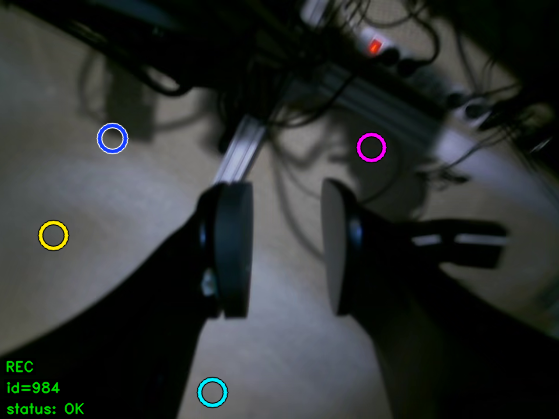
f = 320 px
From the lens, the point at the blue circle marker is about 12in away.
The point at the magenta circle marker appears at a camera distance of 12in.
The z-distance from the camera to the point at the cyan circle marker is 16in.
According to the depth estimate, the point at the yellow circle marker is 14in from the camera.
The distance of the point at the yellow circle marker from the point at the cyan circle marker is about 11in.
